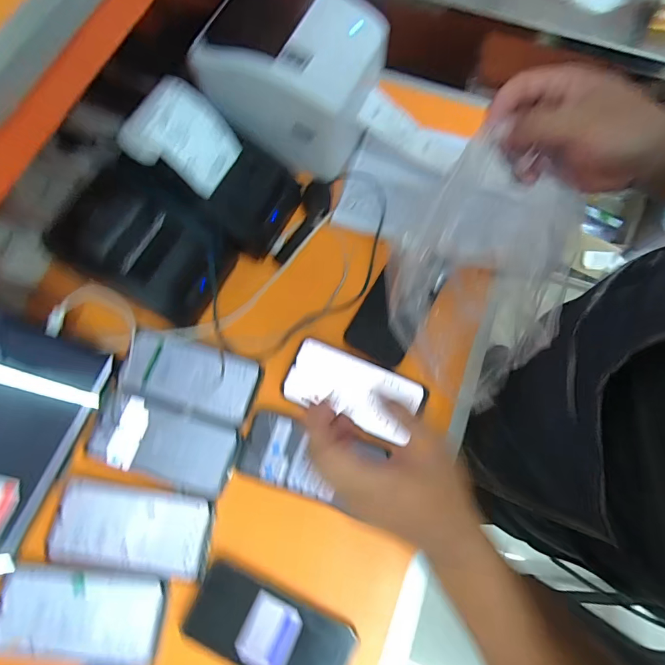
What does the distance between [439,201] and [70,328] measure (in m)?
0.521

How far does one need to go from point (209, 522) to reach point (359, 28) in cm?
62.7

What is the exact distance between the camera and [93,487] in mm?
442

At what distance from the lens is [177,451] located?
0.455m

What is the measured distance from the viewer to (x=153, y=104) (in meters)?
0.445

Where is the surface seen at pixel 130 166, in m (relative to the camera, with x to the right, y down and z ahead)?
(-0.237, -0.195, 0.462)

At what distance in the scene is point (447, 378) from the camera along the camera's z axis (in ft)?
1.553

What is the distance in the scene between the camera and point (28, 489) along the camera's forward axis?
425 mm

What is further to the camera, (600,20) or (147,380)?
(600,20)

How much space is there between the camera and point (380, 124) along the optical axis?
54.3cm

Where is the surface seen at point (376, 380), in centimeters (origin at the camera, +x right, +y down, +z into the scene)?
(5.4, 5.8, 48.3)

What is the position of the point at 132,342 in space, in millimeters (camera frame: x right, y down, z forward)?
(-250, 13, 490)

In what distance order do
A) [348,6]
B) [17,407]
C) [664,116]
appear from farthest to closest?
[348,6], [17,407], [664,116]

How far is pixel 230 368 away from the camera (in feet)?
1.592

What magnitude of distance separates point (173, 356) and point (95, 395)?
98 mm

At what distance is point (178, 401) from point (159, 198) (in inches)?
9.55

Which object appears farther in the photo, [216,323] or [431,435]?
[216,323]

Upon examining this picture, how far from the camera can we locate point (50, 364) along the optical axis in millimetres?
450

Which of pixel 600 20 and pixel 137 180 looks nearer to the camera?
pixel 137 180

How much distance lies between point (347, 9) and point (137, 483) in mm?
626

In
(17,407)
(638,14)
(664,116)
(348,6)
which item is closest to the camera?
(664,116)

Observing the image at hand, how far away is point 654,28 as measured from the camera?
2.377ft

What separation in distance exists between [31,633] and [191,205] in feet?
1.569
